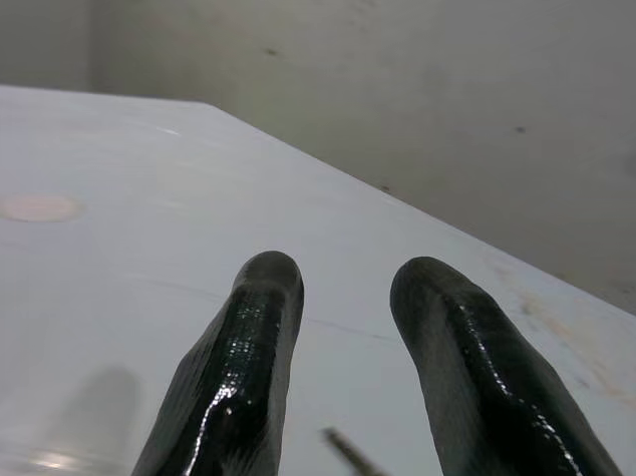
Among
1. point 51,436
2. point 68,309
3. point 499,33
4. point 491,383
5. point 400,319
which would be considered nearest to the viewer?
point 491,383

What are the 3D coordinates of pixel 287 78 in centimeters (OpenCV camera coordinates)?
(-7.2, -37.7, 96.5)

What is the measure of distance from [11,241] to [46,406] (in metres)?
0.126

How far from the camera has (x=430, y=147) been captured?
0.814 metres

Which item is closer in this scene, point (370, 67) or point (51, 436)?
point (51, 436)

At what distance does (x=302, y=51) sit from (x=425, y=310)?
950 mm

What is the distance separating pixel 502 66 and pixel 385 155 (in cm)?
27.6

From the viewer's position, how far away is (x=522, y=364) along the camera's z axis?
61 mm

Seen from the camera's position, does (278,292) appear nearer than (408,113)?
Yes

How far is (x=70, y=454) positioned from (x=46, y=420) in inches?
0.65

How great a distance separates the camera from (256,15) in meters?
0.995

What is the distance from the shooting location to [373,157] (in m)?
0.864

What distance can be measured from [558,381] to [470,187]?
2.637 ft

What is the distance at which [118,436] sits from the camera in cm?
13.9

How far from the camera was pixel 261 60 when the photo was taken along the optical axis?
101.0 cm

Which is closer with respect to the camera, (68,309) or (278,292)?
(278,292)

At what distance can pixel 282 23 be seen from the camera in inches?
37.28

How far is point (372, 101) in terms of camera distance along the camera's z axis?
2.779 feet

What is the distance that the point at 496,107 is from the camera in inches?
31.12

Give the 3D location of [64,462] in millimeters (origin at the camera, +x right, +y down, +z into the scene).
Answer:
(-79, 70, 128)

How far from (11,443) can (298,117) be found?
0.906m

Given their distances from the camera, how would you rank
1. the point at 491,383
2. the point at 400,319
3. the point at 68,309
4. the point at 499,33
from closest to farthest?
the point at 491,383 < the point at 400,319 < the point at 68,309 < the point at 499,33

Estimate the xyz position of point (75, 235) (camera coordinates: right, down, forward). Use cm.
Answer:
(-14.6, -0.1, 24.6)
